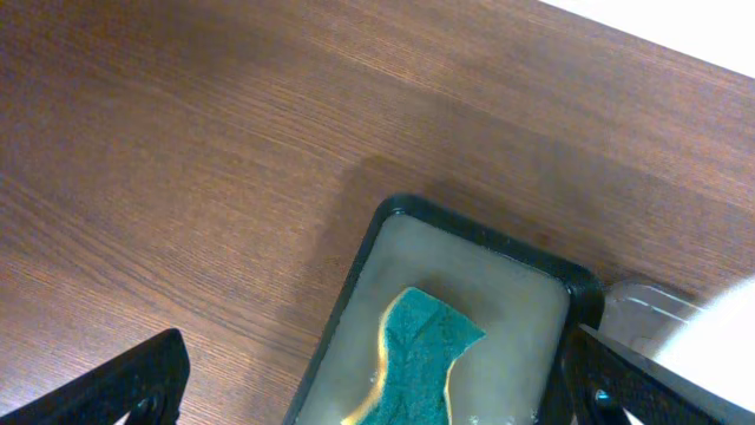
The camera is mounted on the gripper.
L/R offset from the gripper to the small black tray located at 570,273: Right: 15.7 cm.
the small black tray located at 570,273 offset from the jaw tips along pointing direction: 18.8 cm.
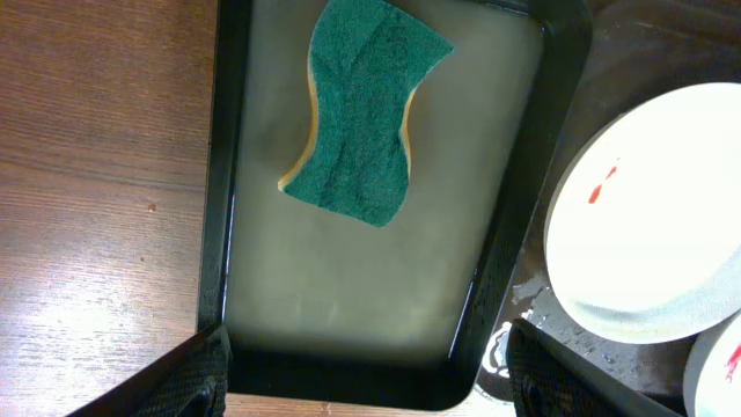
L/R offset from the gripper to the black tray located at 266,374: Left: 7.3 cm.
the black tray located at 266,374 offset from the jaw tips along pointing direction: 11.5 cm.
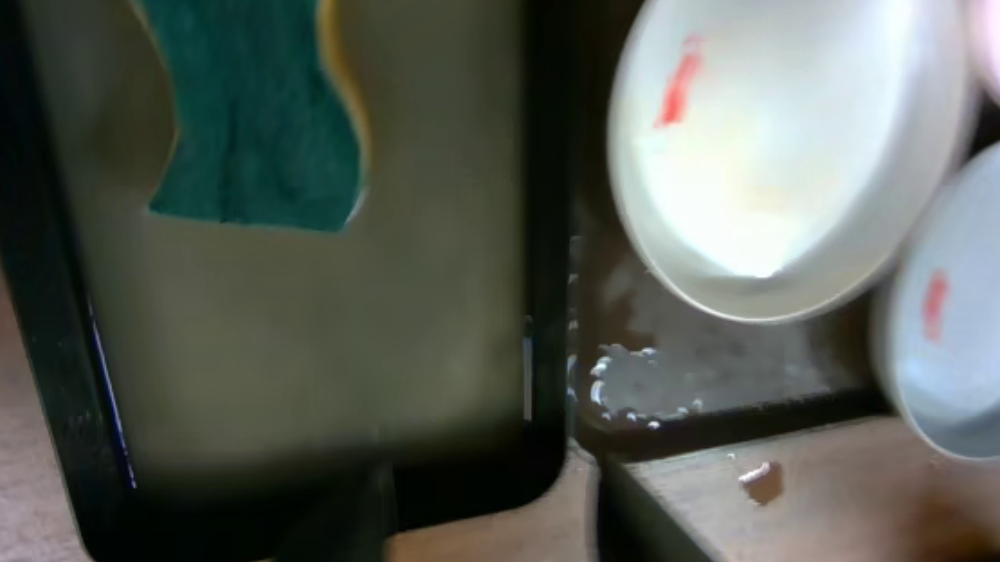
L/R offset from the gripper to the green sponge located at 235,9: Left: 8.2 cm.
the green sponge located at 235,9 offset from the jaw tips along pointing direction: 13.2 cm.
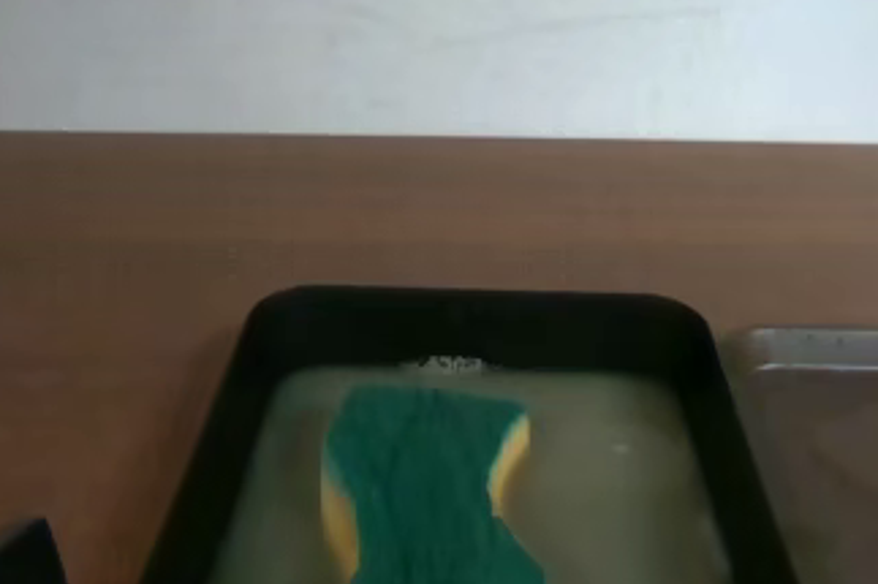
L/R offset from the gripper to the small black tray located at 319,327: Left: 7.8 cm.
the small black tray located at 319,327 offset from the jaw tips along pointing direction: 25.0 cm.
